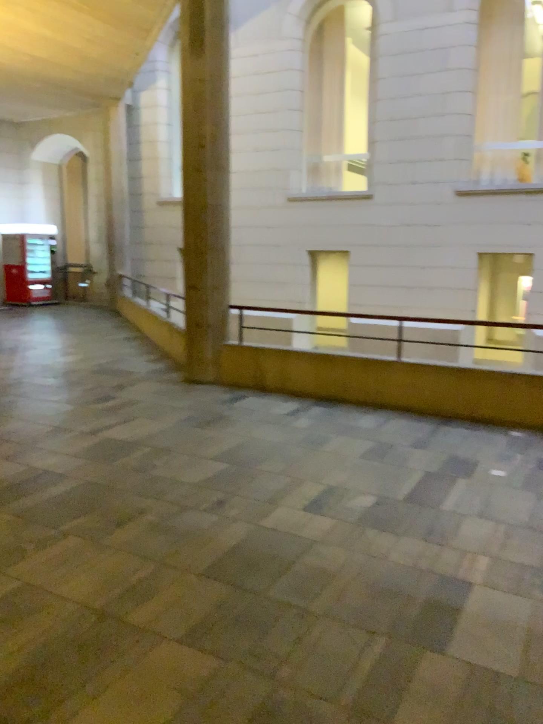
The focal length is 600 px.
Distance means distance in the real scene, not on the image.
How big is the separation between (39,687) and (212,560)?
1039mm

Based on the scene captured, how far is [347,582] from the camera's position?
285 cm

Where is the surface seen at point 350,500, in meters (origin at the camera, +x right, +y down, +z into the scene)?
(0.50, 0.92, 3.78)

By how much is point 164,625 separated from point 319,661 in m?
0.66

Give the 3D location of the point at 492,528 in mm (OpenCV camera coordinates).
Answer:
(1252, 987, 3416)

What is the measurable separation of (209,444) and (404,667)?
275cm

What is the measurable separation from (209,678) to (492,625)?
1198 mm

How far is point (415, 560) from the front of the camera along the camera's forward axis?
121 inches

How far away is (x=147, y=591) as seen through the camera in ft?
8.99

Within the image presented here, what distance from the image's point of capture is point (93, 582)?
2803mm

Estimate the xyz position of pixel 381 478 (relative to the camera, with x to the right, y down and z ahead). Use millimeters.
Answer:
(767, 853, 4164)

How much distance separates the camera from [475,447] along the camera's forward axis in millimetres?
4875

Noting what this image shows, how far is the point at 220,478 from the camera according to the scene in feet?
13.5

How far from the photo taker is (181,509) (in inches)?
142

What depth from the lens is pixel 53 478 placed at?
402 centimetres

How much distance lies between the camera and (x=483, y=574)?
2939 mm
